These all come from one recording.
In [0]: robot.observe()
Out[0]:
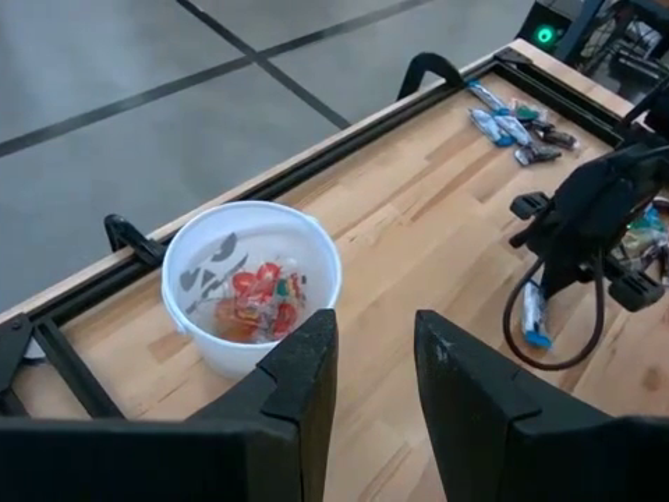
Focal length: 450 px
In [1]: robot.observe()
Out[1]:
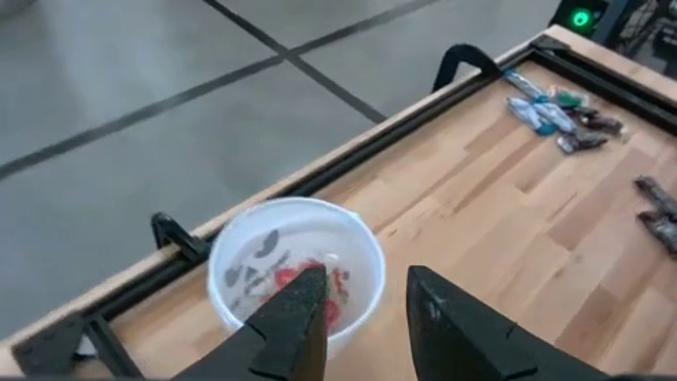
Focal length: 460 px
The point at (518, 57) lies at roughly 0.87 m from the camera.
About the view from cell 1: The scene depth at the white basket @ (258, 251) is 0.45 m.
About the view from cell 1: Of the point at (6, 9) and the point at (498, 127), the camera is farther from the point at (6, 9).
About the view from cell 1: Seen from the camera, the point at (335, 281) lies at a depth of 0.46 m.
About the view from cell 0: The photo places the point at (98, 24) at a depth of 2.26 m.
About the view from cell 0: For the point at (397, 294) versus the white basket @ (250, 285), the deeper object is the point at (397, 294).
